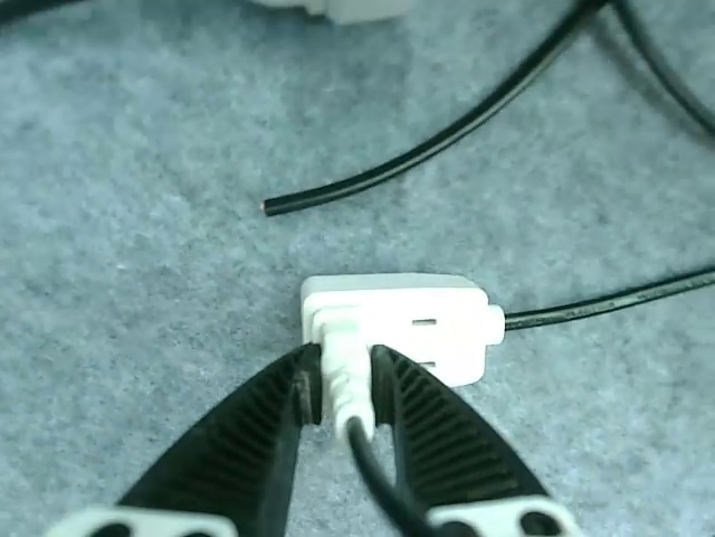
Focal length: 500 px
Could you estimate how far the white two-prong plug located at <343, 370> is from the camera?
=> 0.113 m.
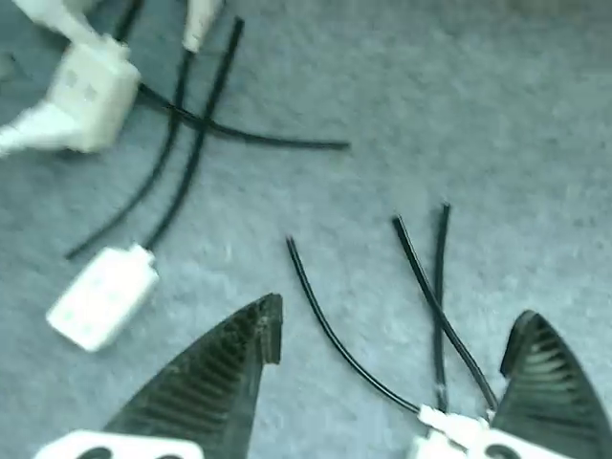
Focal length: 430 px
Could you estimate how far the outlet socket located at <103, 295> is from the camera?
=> 0.219 m.
